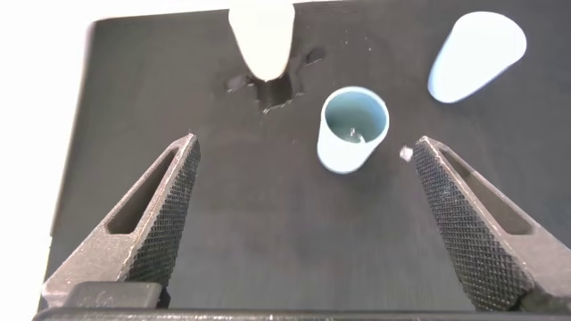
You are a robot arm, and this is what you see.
To reach the blue cup near (475, 54), which way would the beige cup near (261, 36) need to slide across the image, right or left?
(a) left
(b) right
b
Is the blue cup near (475, 54) too wide for the robot's fingers, which open to 4cm?
(a) Yes
(b) No
a
Horizontally, relative to the teal cup near (353, 127), is the beige cup near (261, 36) left or right in the picture?
(a) left
(b) right
a
To reach the teal cup near (353, 127) in this image, which way should the blue cup near (475, 54) go vertically?
(a) up
(b) down
b
To get the beige cup near (261, 36) onto the teal cup near (353, 127), is the required image direction down or up?
(a) down
(b) up
a
